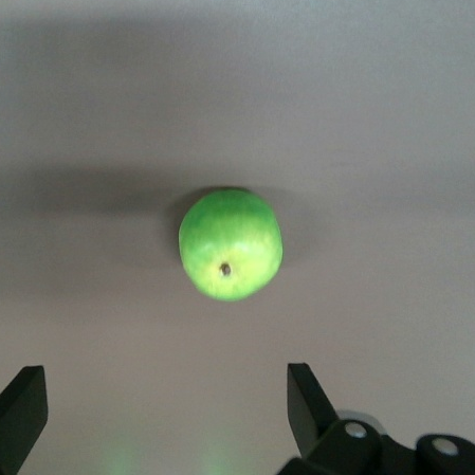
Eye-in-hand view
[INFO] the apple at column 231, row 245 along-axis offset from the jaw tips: 0.129 metres.
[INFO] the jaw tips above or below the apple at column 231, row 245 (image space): Below.
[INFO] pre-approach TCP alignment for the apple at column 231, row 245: Right: 0.038 metres and up: 0.029 metres.
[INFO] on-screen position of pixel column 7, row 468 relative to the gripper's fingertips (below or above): Below.
